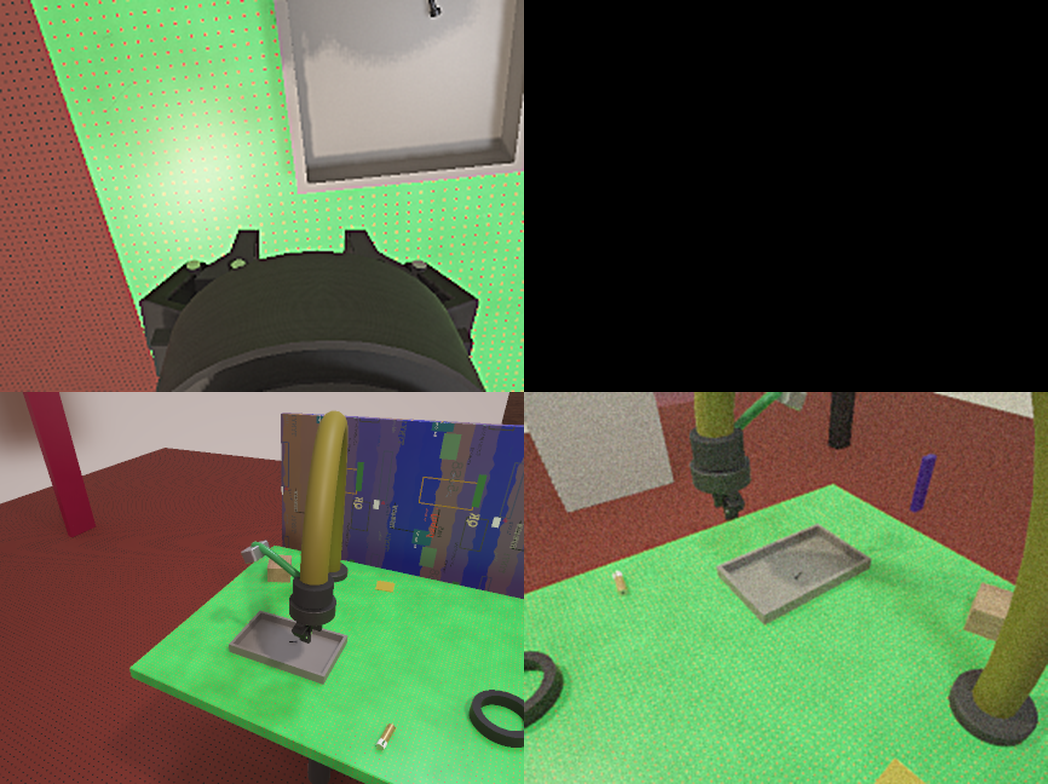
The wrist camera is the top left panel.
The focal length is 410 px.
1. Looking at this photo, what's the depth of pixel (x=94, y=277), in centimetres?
163.4 cm, roughly.
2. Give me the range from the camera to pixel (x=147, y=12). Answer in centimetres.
Close to 22.4 cm.
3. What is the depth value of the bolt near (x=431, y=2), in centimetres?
20.7 cm.
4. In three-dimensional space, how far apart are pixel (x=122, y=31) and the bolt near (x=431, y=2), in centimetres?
My estimate is 17.6 cm.
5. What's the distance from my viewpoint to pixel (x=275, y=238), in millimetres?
Somewhere near 305 mm.
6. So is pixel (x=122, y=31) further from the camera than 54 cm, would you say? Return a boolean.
False
